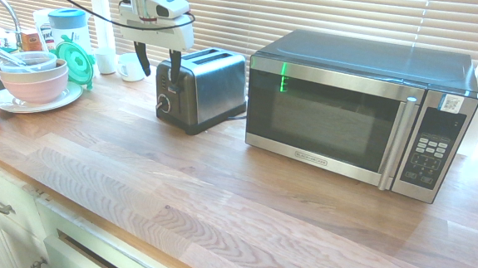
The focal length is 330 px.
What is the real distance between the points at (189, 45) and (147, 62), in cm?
15.8
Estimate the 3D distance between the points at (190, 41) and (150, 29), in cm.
10.2
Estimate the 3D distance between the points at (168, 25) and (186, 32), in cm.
4.7
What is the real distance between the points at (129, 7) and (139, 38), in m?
0.07
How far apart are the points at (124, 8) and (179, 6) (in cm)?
15.8
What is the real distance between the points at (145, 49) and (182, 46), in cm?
13.5
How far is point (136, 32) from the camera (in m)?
0.80
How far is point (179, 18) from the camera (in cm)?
71.4
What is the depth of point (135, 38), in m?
0.81
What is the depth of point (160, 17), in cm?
72.1
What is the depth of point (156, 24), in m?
0.75
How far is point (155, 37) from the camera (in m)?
0.77
